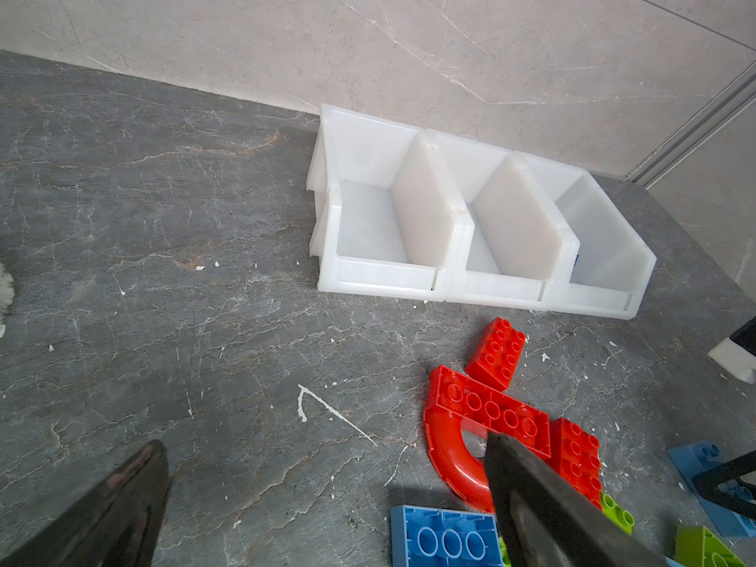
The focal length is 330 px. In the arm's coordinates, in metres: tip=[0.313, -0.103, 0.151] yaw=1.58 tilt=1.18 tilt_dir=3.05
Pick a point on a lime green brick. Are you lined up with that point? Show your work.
Lime green brick: pixel (716, 566)
Where the gripper would land if lowered vertically: (272, 523)
Gap right in the picture ≈ 0.321 m
Gap up in the picture ≈ -0.020 m
Picture right, in the arm's axes = (cos(yaw), sin(yaw)) = (cos(1.58), sin(1.58)) = (-0.009, 1.000)
Picture up, in the arm's axes = (-sin(yaw), cos(yaw)) = (-1.000, -0.009)
Move = gap right × picture right + gap up × picture up = 0.321 × (-0.009, 1.000) + (-0.020) × (-1.000, -0.009) = (0.017, 0.321) m
Target = tip + move = (0.313, -0.103) + (0.017, 0.321) = (0.330, 0.218) m
Length of the move = √(0.017² + 0.321²) = 0.321 m
Lined up (within 0.02 m)? 0.321 ≥ 0.02, so no
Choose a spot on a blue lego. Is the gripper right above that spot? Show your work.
Blue lego: pixel (444, 542)
Where the gripper would land if lowered vertically: (272, 523)
Gap right in the picture ≈ 0.107 m
Gap up in the picture ≈ -0.008 m
Picture right, in the arm's axes = (cos(yaw), sin(yaw)) = (cos(1.58), sin(1.58)) = (-0.009, 1.000)
Picture up, in the arm's axes = (-sin(yaw), cos(yaw)) = (-1.000, -0.009)
Move = gap right × picture right + gap up × picture up = 0.107 × (-0.009, 1.000) + (-0.008) × (-1.000, -0.009) = (0.007, 0.107) m
Target = tip + move = (0.313, -0.103) + (0.007, 0.107) = (0.320, 0.004) m
Length of the move = √(0.007² + 0.107²) = 0.107 m
Lined up (within 0.02 m)? 0.107 ≥ 0.02, so no
